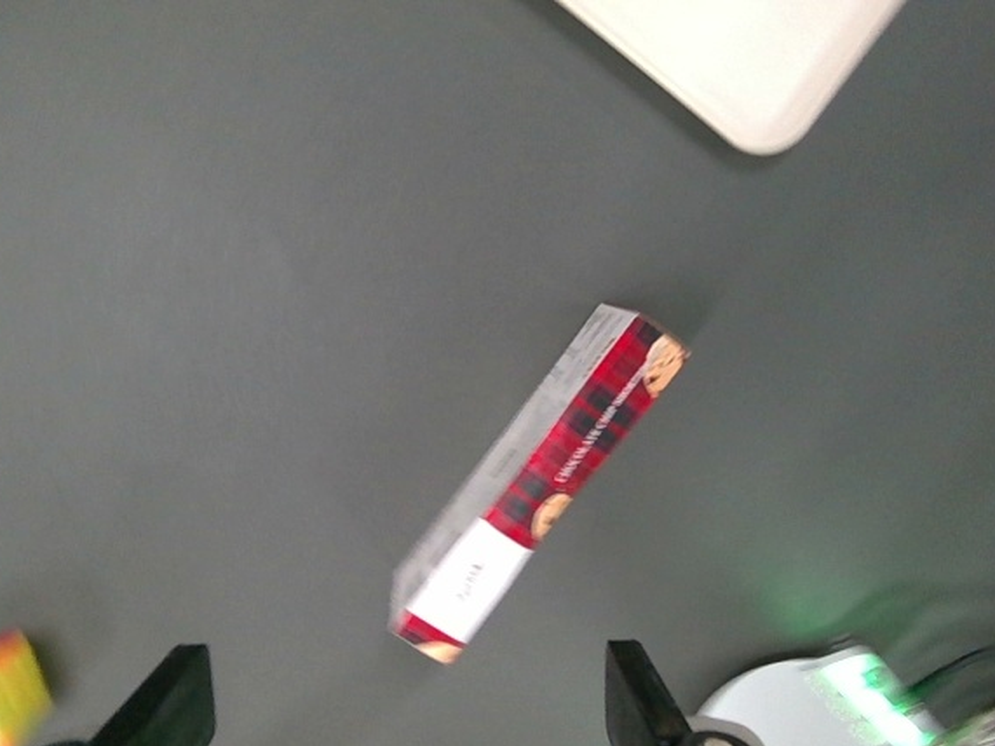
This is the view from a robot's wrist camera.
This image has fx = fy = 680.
the red cookie box overall length: 23.2 cm
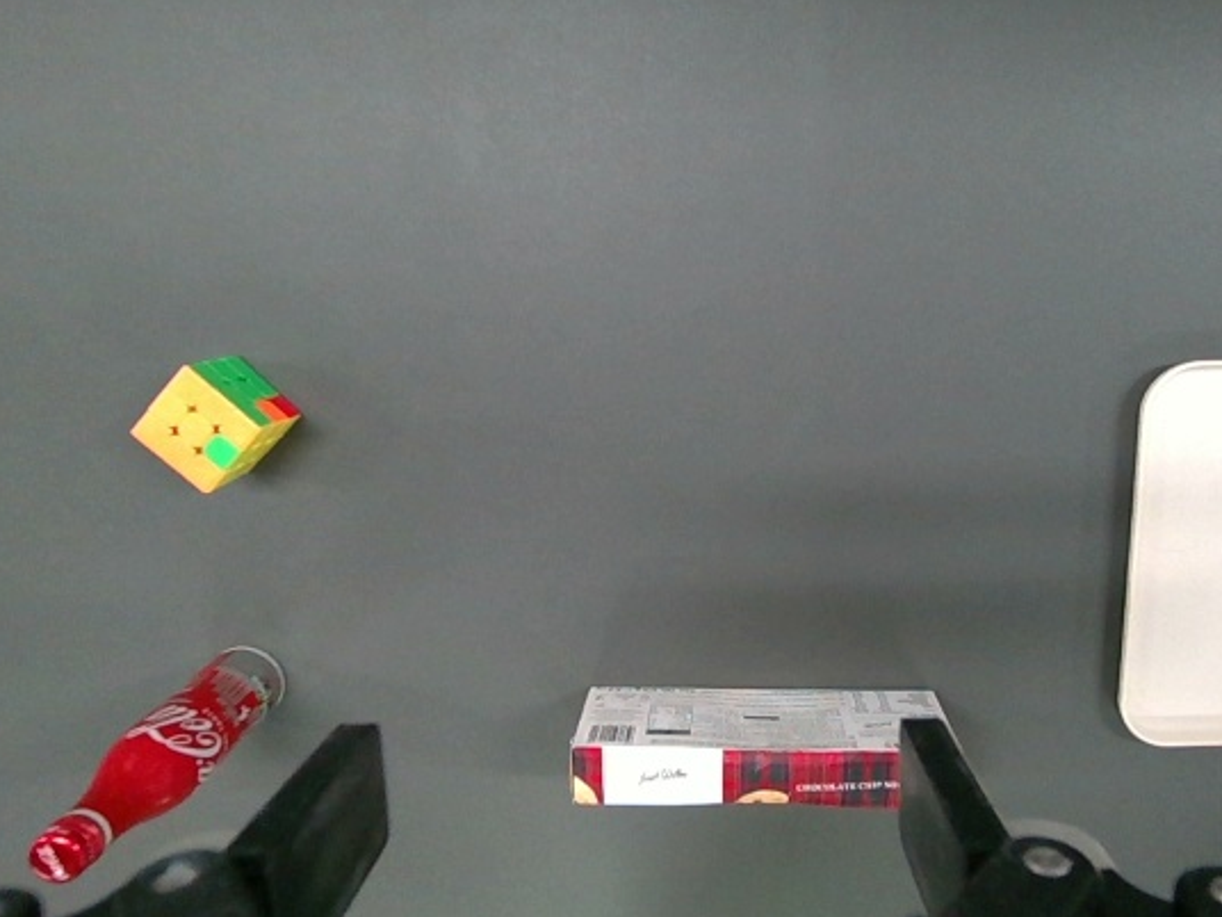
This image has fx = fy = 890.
the small red cola bottle overall length: 18.5 cm
